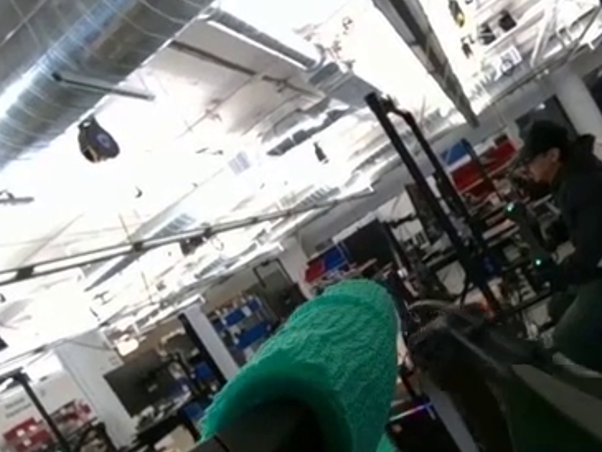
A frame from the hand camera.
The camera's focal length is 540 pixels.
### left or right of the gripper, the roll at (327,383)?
Left, as far as I can tell.

